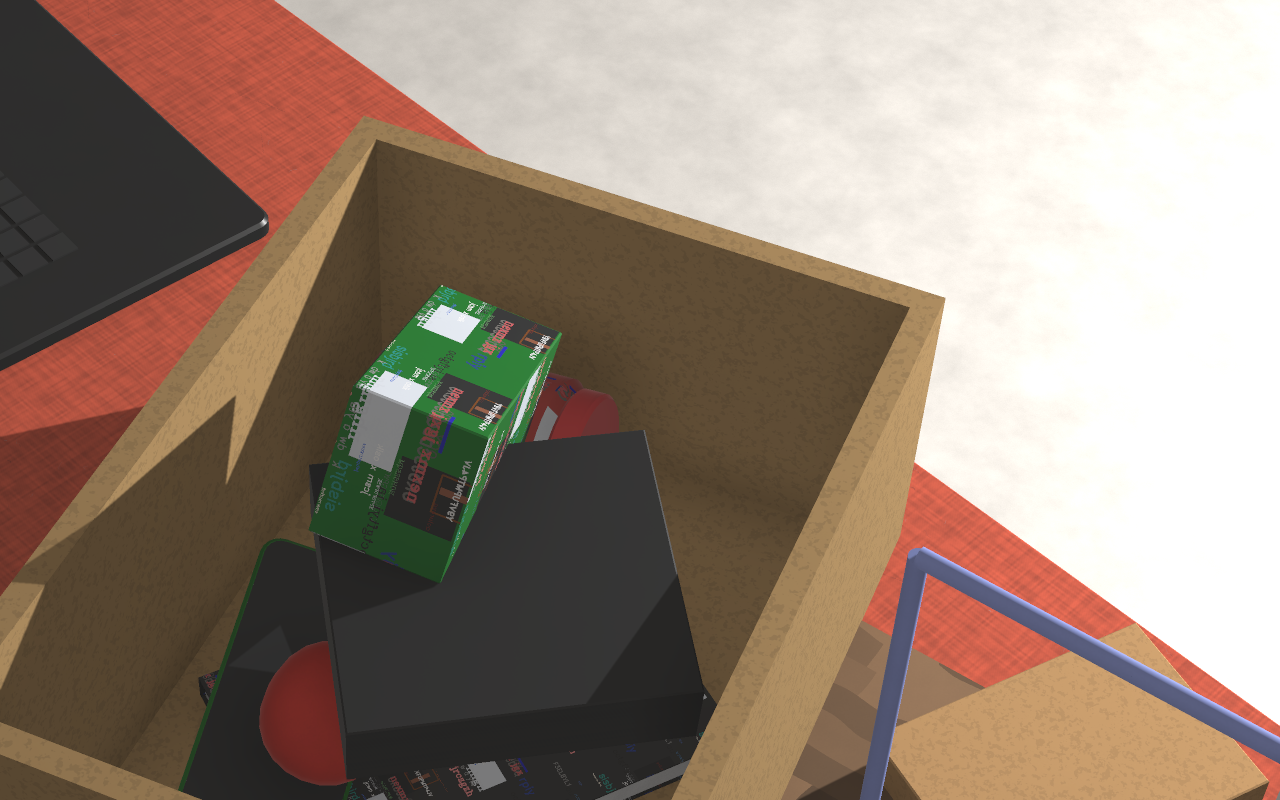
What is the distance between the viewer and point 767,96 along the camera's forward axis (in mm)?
2625

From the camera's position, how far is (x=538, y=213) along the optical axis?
125.9 cm

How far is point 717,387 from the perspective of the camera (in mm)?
1293

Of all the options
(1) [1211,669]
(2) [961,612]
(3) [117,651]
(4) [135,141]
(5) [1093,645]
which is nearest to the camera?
(5) [1093,645]

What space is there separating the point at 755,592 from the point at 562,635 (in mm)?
217

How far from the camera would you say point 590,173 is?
8.306 ft

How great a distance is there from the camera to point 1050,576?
4.334 ft

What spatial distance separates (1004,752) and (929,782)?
4.1 centimetres

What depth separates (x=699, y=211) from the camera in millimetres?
2502

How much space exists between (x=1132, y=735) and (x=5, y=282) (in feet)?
2.106

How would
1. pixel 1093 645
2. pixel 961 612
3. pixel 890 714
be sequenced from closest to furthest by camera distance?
pixel 1093 645
pixel 890 714
pixel 961 612

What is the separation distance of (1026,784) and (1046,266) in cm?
132.4

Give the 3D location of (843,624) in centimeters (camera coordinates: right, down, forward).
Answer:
(9.6, 10.6, 123.2)

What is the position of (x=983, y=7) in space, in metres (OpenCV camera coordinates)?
(0.361, -0.413, 2.743)

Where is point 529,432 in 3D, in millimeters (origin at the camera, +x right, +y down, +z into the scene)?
(-53, 16, 1256)

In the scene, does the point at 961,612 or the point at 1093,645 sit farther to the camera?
the point at 961,612

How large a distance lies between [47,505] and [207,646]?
127 mm

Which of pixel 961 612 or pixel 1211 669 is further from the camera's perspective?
pixel 1211 669

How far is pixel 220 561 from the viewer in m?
1.247

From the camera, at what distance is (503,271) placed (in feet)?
4.252

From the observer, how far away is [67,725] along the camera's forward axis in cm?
113.5

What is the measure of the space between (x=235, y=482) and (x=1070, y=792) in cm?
41.6

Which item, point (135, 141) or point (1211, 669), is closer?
point (135, 141)
